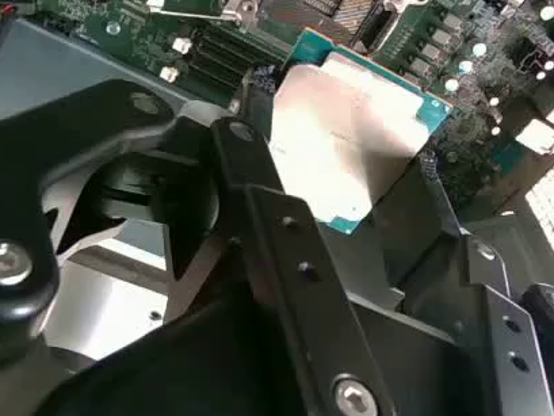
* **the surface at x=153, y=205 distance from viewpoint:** 0.110 metres
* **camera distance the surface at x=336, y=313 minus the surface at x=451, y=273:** -0.039 metres
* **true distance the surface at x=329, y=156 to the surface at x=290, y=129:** 0.014 metres
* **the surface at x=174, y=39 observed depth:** 0.310 metres
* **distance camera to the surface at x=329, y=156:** 0.152 metres
